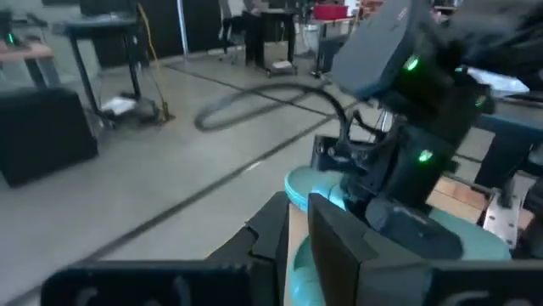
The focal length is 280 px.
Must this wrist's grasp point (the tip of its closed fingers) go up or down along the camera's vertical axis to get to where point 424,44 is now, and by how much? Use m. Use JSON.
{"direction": "up", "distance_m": 0.094}

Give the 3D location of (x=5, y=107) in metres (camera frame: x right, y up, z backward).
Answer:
(-1.663, 0.300, -1.687)

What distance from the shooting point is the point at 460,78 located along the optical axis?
194 mm

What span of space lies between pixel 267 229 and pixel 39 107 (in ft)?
7.717

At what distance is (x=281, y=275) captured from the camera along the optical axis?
0.245ft

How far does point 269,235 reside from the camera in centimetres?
6.9

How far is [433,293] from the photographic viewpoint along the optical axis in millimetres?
37

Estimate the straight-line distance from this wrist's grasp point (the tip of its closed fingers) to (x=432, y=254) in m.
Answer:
0.142

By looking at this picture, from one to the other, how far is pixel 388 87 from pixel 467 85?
0.202 feet

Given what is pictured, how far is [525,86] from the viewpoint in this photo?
7.78 inches

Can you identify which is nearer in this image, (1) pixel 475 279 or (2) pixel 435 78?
(1) pixel 475 279

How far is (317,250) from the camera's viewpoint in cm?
9.1

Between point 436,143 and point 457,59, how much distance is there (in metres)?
0.061

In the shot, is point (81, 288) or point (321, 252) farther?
point (321, 252)

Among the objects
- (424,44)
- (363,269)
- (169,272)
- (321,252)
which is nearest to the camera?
(169,272)

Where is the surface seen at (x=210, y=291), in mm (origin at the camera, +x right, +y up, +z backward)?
(-8, -17, -35)

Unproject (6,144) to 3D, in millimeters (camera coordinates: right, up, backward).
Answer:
(-1713, 71, -1742)

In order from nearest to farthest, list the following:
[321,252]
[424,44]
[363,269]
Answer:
[363,269] < [321,252] < [424,44]

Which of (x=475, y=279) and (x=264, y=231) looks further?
(x=264, y=231)

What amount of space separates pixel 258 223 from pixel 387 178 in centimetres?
17.5

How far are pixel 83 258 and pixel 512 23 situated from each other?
179.2 centimetres

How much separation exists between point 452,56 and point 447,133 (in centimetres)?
5.5

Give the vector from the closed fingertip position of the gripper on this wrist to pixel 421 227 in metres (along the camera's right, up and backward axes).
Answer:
(0.096, -0.032, -0.087)

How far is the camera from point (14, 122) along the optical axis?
5.696ft

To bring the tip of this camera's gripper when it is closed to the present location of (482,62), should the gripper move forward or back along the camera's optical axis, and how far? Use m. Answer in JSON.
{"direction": "forward", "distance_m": 0.085}

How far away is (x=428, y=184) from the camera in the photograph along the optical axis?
8.34 inches

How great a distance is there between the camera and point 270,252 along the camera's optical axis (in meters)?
0.061
